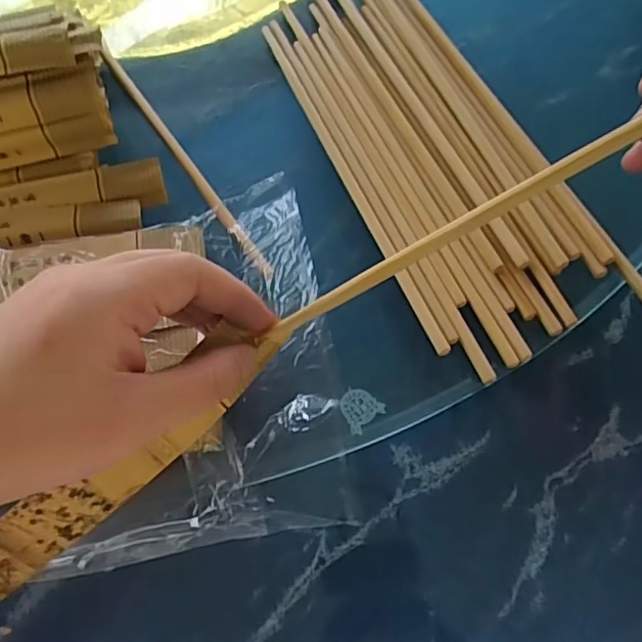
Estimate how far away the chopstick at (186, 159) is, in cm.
35.4
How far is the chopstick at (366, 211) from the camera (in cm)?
34.7
